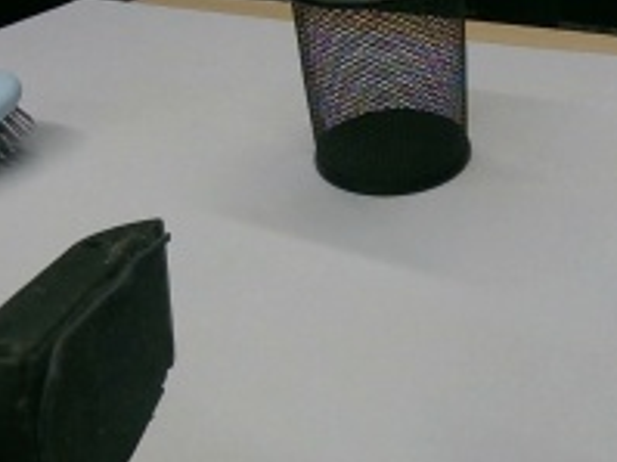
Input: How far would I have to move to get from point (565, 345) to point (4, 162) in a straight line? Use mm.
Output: 332
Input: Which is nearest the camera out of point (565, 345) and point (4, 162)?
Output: point (565, 345)
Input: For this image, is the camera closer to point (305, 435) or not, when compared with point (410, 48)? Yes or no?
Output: Yes
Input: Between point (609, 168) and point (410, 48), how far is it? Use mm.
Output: 121
